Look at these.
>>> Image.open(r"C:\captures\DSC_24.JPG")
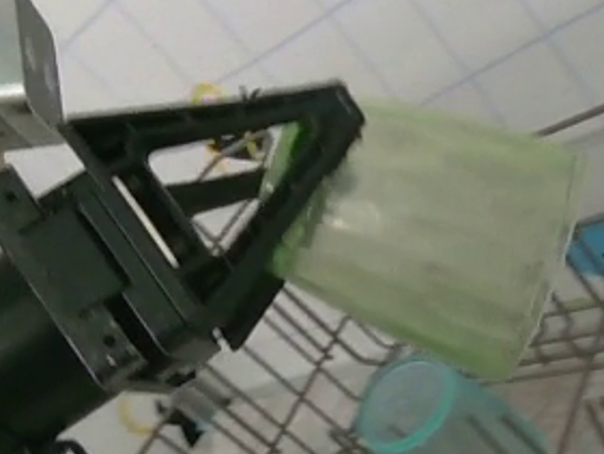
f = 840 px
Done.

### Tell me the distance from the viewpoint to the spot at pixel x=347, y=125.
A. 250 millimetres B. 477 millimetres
A

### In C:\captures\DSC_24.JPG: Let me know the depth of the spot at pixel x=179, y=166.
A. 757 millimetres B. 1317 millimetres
A

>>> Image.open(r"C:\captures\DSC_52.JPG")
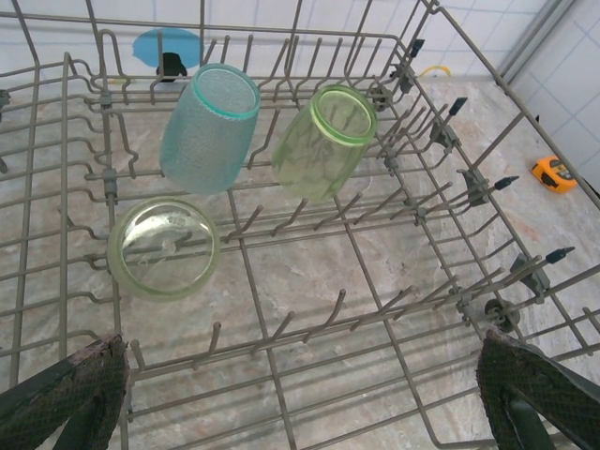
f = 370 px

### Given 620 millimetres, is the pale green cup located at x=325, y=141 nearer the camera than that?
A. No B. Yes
B

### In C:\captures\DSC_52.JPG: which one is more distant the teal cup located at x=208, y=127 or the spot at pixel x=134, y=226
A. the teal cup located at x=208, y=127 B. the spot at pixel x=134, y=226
A

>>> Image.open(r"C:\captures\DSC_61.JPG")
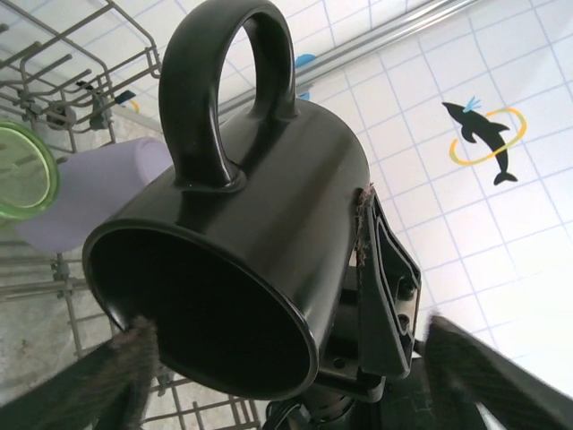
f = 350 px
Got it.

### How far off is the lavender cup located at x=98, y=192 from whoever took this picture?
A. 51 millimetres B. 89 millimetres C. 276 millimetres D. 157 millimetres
C

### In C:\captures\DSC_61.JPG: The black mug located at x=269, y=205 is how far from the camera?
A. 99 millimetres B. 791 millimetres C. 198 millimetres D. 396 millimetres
A

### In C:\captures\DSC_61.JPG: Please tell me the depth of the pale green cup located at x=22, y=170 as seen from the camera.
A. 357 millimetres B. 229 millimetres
B

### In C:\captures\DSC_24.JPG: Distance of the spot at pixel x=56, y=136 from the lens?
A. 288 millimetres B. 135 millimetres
A

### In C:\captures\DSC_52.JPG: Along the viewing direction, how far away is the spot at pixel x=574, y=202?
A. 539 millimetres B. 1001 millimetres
A

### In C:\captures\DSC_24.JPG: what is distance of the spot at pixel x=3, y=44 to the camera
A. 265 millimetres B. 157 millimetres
A

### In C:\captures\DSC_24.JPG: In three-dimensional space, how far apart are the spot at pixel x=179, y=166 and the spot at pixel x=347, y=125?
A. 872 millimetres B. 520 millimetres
B

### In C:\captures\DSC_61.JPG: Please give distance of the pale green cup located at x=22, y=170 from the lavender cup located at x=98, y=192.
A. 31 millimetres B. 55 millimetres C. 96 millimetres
B

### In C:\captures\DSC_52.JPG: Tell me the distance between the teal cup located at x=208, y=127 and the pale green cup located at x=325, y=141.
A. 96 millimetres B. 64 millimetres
A

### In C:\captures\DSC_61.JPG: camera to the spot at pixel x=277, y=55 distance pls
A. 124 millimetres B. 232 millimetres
A

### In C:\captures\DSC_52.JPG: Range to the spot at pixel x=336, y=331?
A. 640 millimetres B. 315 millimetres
B

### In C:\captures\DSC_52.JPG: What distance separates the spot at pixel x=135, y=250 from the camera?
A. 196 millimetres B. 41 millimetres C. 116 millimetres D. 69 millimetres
A

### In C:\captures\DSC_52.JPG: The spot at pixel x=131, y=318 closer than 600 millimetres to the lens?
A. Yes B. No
A

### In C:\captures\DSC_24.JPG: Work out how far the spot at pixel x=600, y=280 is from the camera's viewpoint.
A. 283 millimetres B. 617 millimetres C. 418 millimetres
B

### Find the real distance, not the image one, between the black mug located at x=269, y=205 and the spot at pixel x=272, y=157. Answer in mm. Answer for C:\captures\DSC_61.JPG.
23 millimetres

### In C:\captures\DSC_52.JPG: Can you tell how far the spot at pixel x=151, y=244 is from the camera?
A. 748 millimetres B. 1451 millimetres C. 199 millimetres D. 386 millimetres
C

